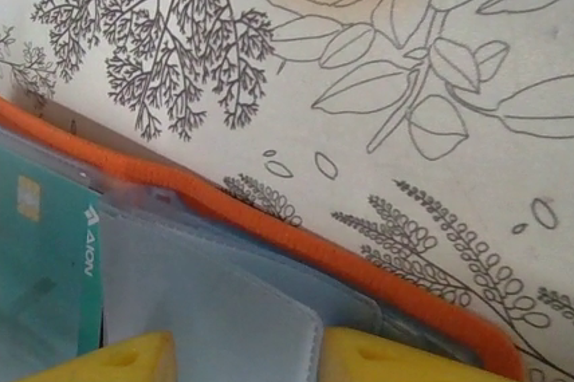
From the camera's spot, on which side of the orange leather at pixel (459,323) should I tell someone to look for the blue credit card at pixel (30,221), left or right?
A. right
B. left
B
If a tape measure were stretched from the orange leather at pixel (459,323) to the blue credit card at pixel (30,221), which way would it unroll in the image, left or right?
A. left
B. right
A
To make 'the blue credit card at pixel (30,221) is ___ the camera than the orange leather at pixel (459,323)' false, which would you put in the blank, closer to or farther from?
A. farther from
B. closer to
B
